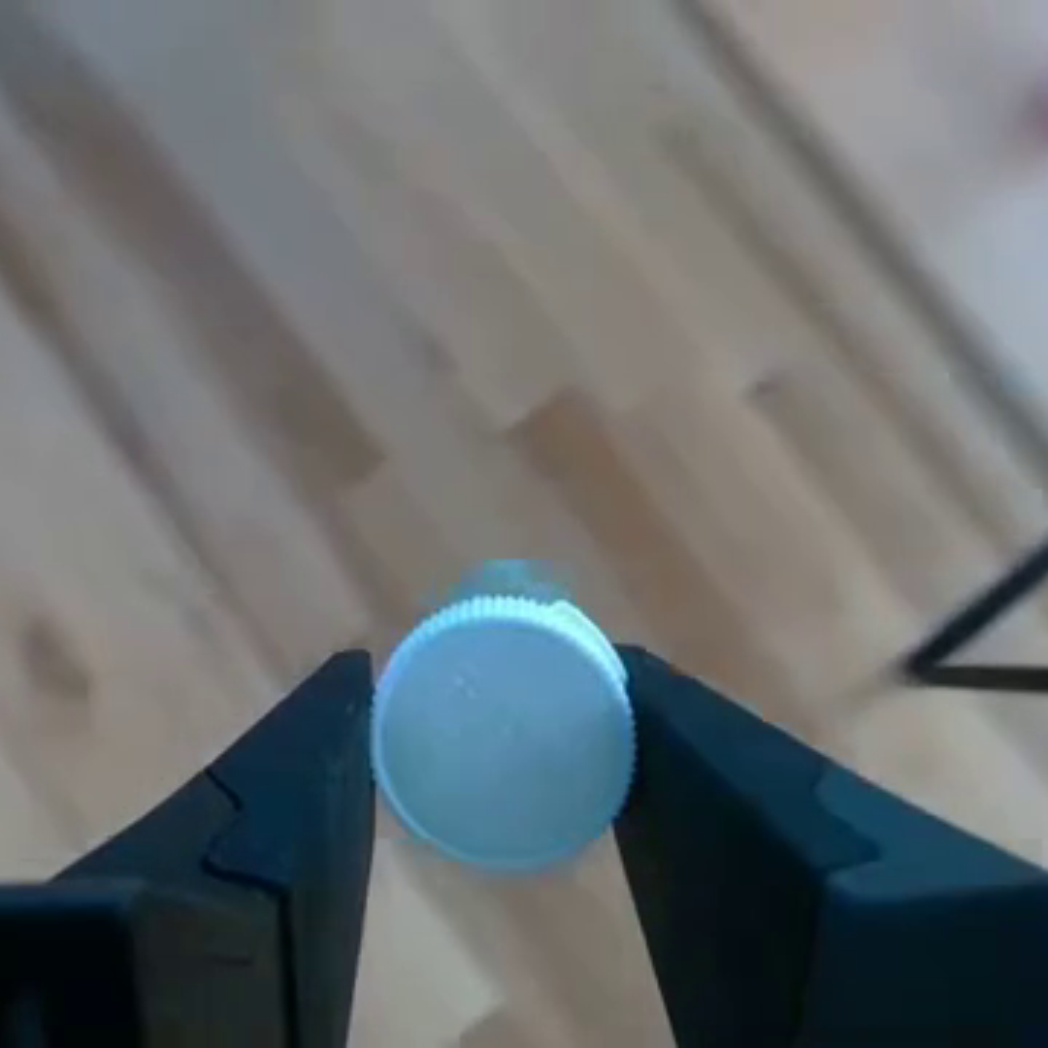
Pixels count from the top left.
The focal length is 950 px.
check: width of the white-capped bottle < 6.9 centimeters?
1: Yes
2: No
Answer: 1: Yes
